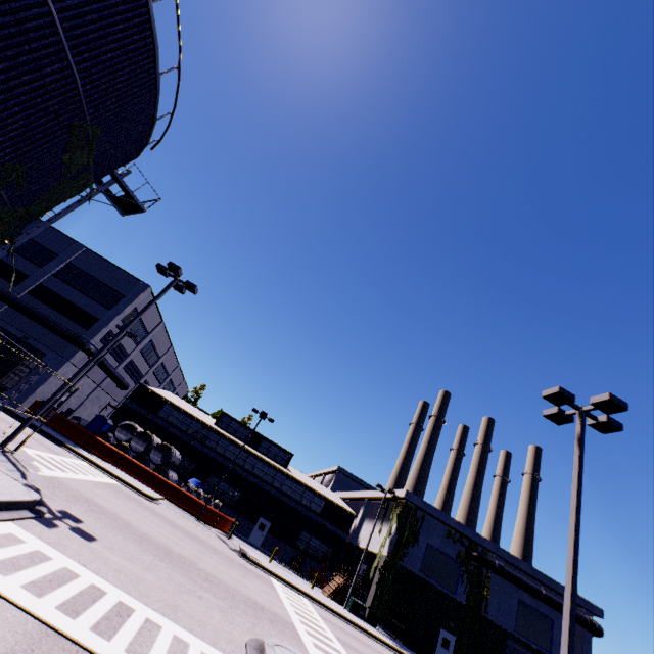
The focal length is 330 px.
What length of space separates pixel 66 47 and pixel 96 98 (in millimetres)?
1598

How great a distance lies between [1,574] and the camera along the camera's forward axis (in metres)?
5.61

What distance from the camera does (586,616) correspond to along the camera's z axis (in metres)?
30.0

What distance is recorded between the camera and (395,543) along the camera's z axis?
2969 cm

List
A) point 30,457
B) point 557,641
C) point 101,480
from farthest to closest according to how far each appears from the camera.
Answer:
point 557,641
point 101,480
point 30,457

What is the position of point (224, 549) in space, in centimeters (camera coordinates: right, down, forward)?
(-692, 1498, 2205)

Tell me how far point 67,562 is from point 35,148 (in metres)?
10.8

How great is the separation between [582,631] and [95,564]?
142 feet

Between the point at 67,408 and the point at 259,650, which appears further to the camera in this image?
the point at 67,408

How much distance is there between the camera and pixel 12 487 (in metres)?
8.88

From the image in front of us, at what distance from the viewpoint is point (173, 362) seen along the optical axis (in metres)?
52.5

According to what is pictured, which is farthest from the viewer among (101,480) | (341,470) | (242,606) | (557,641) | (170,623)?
(341,470)

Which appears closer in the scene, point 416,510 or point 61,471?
point 61,471

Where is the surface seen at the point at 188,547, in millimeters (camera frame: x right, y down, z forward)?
(-6868, 10922, 16219)

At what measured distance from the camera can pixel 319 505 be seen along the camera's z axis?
38.2 meters

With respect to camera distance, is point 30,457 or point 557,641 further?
point 557,641

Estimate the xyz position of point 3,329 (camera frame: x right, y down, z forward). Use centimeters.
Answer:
(-2933, 23, 2966)

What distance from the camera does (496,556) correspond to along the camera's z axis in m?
31.5

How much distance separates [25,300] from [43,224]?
23225 mm

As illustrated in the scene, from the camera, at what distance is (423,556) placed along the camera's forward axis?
99.5 feet

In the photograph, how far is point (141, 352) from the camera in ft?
135

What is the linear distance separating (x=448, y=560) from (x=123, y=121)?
130 ft

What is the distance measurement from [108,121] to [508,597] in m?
44.8
